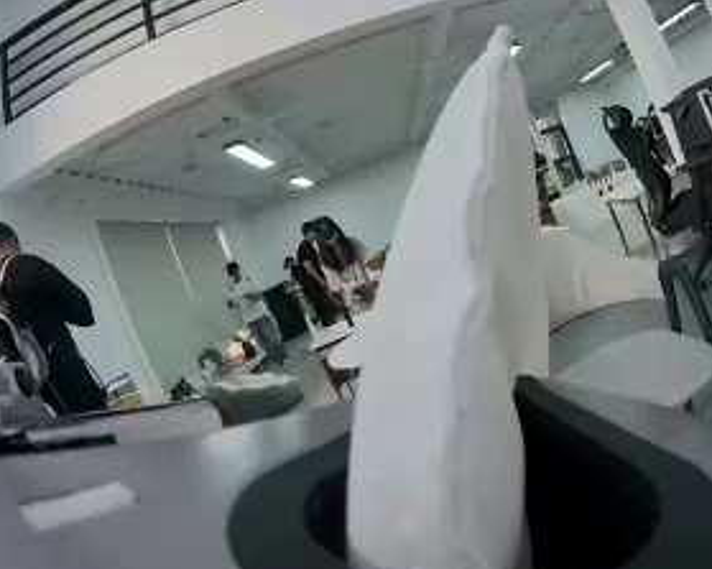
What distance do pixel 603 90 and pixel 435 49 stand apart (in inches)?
147.44

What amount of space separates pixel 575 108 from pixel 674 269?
5749mm

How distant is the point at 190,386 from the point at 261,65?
3637mm

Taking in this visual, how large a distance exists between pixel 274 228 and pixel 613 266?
5883 millimetres

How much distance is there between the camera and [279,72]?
10.138ft

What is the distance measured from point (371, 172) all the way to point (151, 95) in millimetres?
4088

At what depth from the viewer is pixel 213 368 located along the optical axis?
5.306 metres

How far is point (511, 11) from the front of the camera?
9.688 ft

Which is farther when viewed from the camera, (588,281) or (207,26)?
(207,26)

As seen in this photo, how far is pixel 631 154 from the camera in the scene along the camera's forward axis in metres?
1.598

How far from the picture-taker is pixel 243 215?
633.6 cm

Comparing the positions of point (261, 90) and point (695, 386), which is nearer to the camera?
point (695, 386)

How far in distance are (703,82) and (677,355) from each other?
2.002 metres

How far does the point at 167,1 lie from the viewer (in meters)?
2.483

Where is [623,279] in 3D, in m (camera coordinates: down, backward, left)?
(0.017, -0.879, -0.706)

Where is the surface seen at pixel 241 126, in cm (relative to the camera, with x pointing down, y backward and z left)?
(-158.2, -399.9, 127.6)

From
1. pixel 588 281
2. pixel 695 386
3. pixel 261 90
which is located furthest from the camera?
pixel 261 90

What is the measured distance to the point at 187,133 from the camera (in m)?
3.710

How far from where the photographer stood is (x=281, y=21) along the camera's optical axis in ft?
7.456

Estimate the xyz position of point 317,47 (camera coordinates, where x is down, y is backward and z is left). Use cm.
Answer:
(-161.9, -247.7, 36.3)

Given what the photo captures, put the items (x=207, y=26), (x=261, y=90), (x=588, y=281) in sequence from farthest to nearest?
(x=261, y=90) > (x=207, y=26) > (x=588, y=281)

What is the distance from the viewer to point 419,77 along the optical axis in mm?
4141
